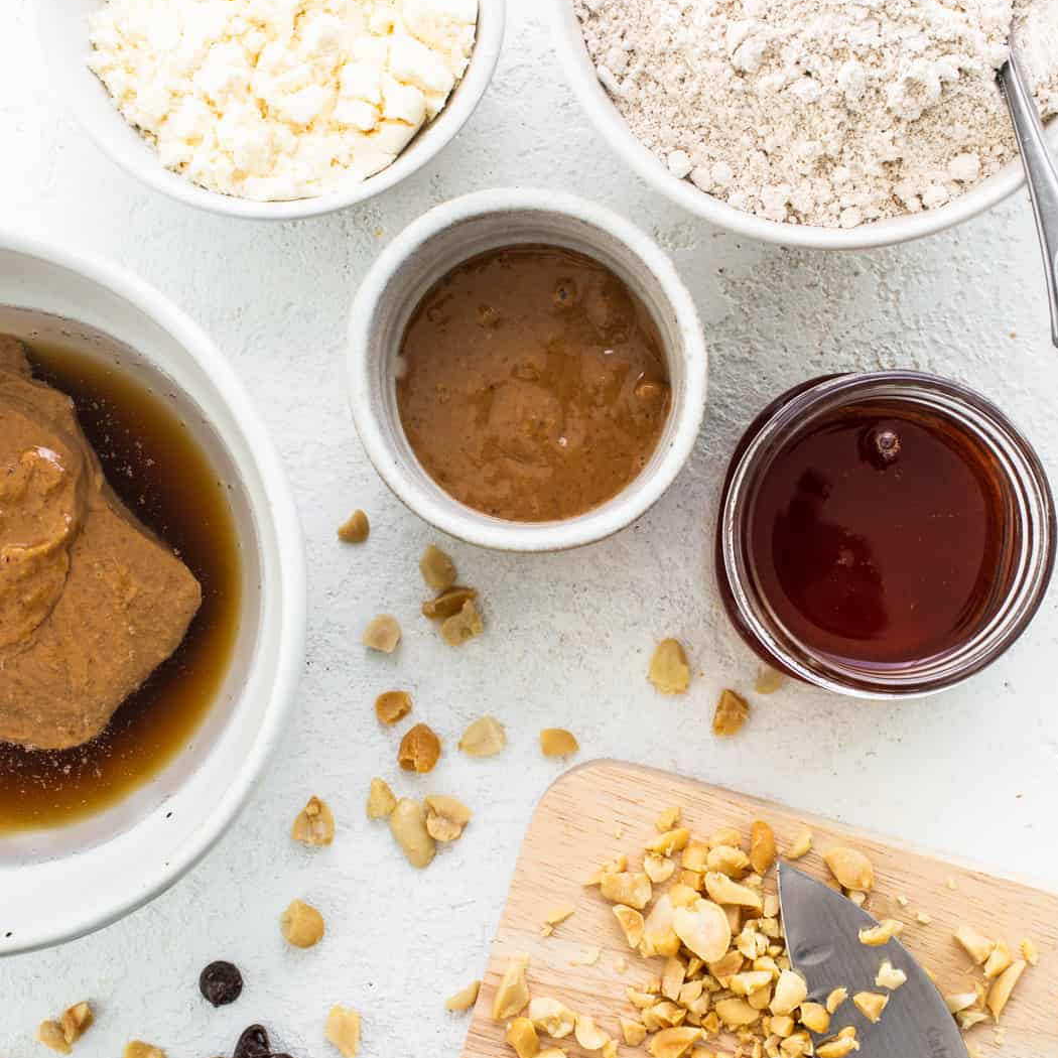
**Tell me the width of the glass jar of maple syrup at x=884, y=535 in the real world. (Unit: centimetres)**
7.6 cm

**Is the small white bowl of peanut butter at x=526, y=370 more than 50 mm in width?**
yes

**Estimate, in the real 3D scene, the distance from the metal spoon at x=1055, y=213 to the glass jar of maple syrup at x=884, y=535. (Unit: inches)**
3.6 in

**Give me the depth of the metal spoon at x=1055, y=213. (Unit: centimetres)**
43.2 cm

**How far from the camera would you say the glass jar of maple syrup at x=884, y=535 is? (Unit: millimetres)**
489 mm

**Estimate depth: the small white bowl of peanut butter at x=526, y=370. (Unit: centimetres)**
48.1 cm

